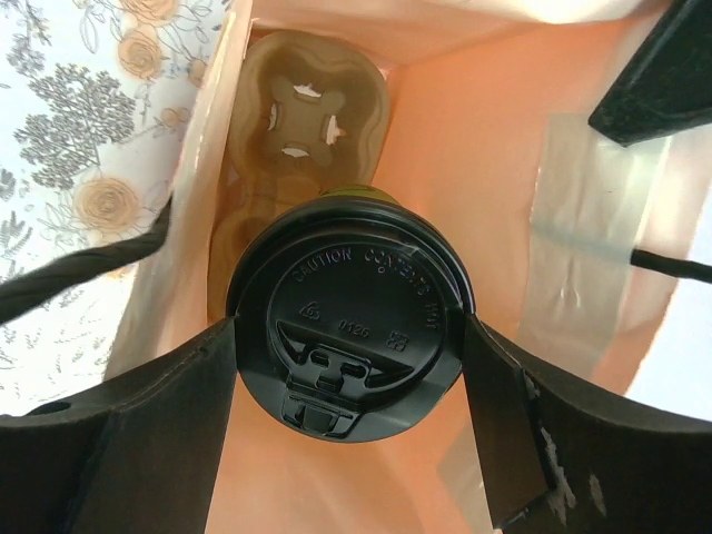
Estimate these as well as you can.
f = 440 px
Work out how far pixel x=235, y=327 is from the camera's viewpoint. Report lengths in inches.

Pixel x=235, y=327 appears at a camera distance of 5.6 in.

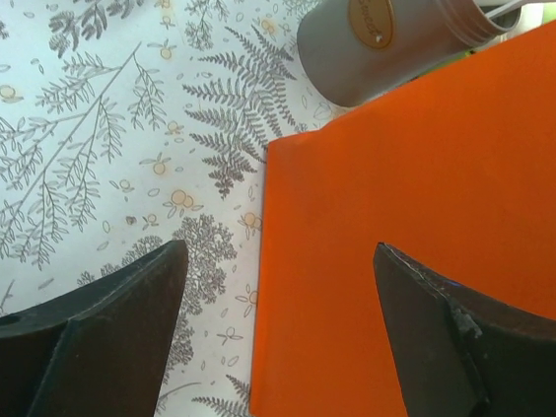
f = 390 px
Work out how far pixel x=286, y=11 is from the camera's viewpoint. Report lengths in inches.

Pixel x=286, y=11 appears at a camera distance of 14.3 in.

